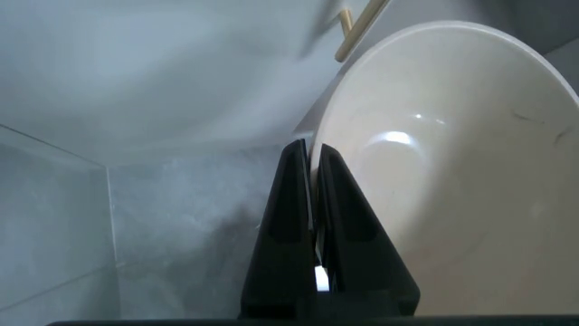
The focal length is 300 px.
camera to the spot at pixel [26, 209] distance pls That's 0.409 meters.
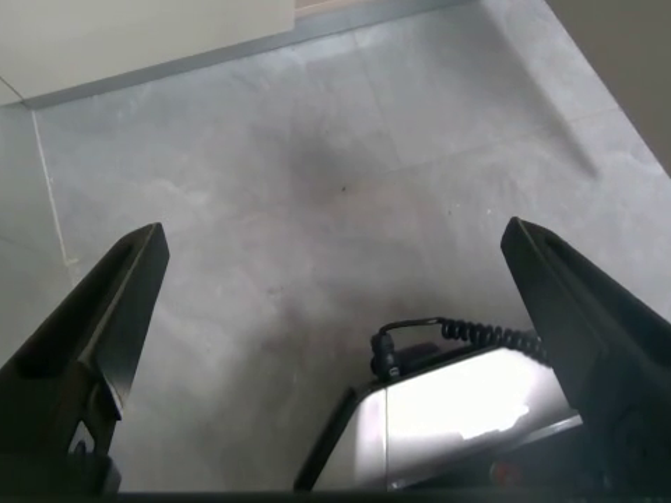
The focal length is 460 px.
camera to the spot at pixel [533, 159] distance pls That's 0.802 meters.
